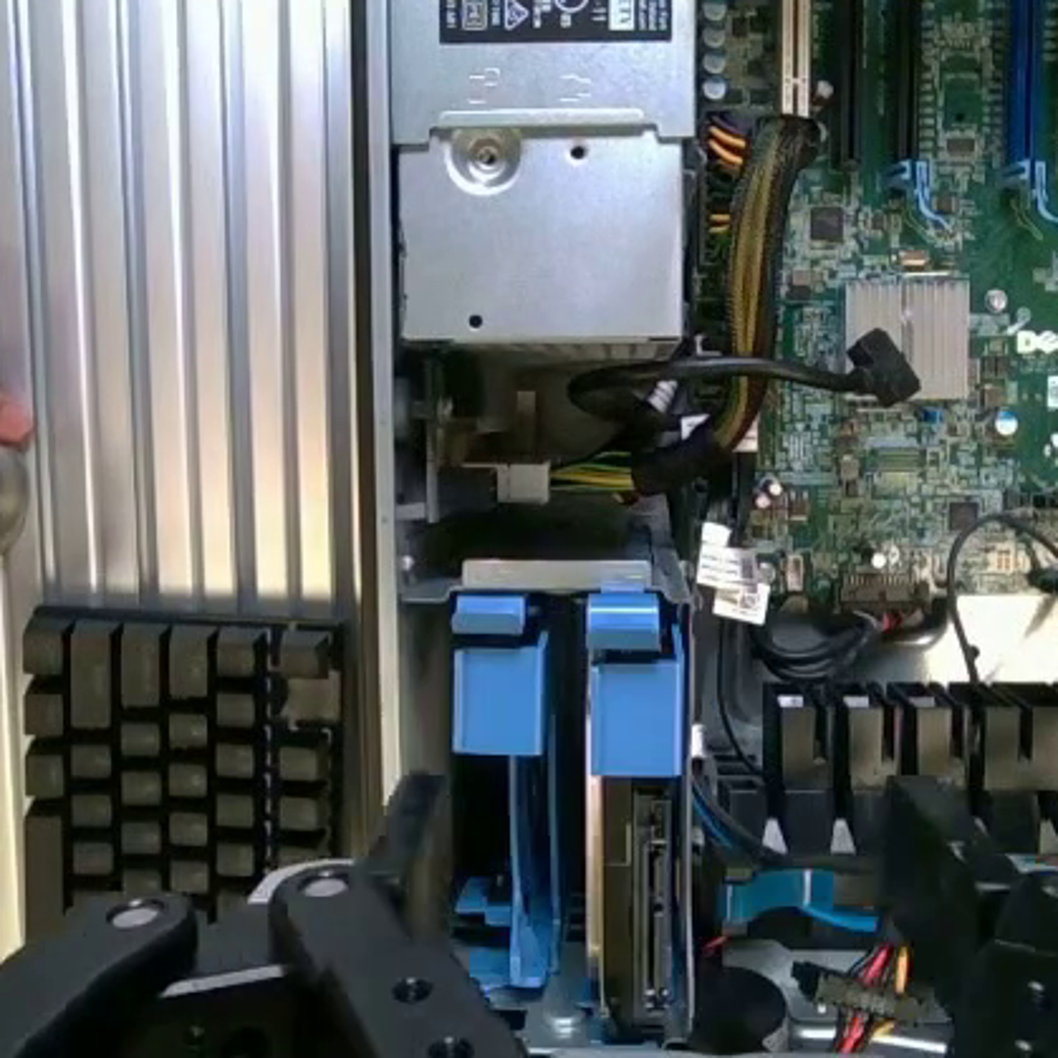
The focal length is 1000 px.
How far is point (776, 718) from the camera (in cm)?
30.7
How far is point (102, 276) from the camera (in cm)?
39.5
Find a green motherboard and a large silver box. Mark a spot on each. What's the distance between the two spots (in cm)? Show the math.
Green motherboard: pixel (1041, 430), depth ≈ 36.3 cm
Large silver box: pixel (544, 49), depth ≈ 21.5 cm
Offset across the image ≈ 19.0 cm
Depth offset = 36.3 − 21.5 = 14.8 cm
Total distance = √(offset across the image² + depth offset²) = √(19.0² + 14.8²) = 24.1 cm
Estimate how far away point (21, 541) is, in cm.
40.5
